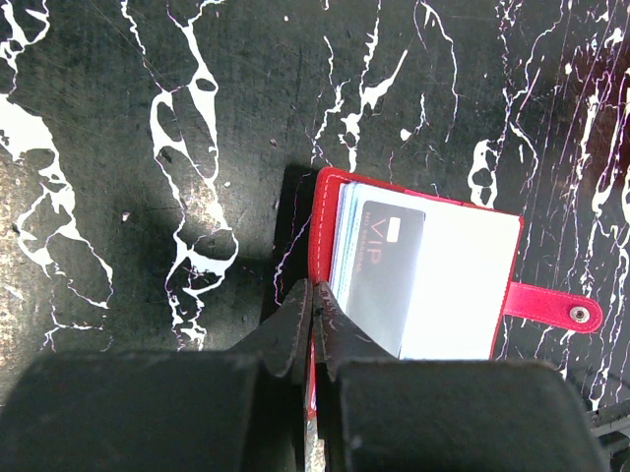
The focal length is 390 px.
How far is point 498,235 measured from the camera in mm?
218

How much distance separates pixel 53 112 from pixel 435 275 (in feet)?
0.576

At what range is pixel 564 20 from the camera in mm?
229

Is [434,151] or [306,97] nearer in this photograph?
[306,97]

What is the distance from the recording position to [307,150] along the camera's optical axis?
167 mm

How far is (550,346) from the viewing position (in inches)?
11.12

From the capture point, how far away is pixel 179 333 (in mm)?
155

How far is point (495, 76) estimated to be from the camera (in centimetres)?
21.1

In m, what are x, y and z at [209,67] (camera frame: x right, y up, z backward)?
(-0.040, 0.065, -0.143)

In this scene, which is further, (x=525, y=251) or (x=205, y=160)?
(x=525, y=251)

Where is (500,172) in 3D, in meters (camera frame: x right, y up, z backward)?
(0.109, 0.040, -0.226)

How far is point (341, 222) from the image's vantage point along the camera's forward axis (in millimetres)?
153

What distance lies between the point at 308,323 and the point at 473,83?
0.558ft

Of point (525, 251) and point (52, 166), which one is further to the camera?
point (525, 251)

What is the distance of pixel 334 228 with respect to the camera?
15.4 centimetres

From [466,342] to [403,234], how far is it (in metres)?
0.090

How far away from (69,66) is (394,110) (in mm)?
133

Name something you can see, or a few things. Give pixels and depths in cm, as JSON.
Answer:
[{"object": "red strap", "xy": [551, 308], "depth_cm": 22.9}, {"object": "black card", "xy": [382, 265], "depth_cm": 17.3}, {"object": "card holder", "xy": [449, 284], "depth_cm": 20.5}]
